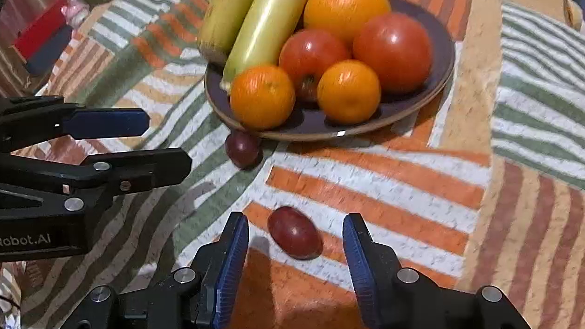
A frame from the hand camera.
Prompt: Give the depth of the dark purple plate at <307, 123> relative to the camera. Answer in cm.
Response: 16.6 cm

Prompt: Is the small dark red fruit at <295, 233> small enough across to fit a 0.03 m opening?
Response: yep

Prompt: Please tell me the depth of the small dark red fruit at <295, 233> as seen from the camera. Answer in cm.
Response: 12.5 cm

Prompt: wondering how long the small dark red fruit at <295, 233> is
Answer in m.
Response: 0.029 m

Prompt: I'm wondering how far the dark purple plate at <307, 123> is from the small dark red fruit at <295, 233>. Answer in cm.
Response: 6.7 cm

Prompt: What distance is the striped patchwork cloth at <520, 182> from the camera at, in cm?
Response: 11.8 cm

